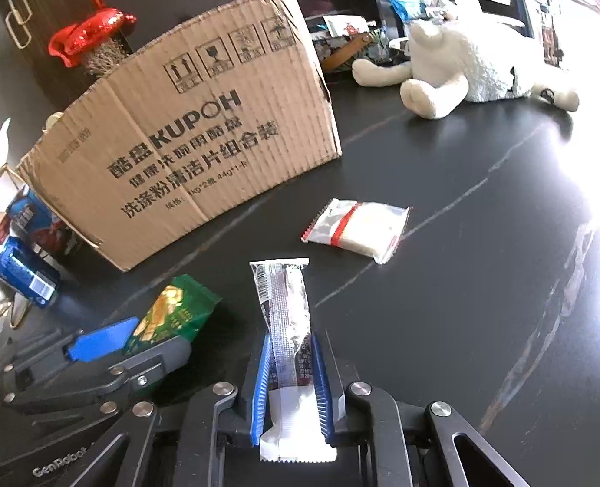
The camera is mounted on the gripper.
Input: Where along the depth axis is point (234, 247), counting from the camera, in m?
Output: 0.196 m
Input: Point (257, 404) or point (233, 464), farther from camera?
Output: Point (233, 464)
Input: Camera-to-point (210, 147) range, in m?
Output: 0.175 m
Input: Judging from the image, how far is point (452, 249) from point (233, 464), in m?
Output: 0.174 m
Input: depth from camera for point (344, 276)
Use m.
Output: 0.154 m
Input: Is point (452, 249) less than 0.1 m away from where the picture was taken?
Output: No
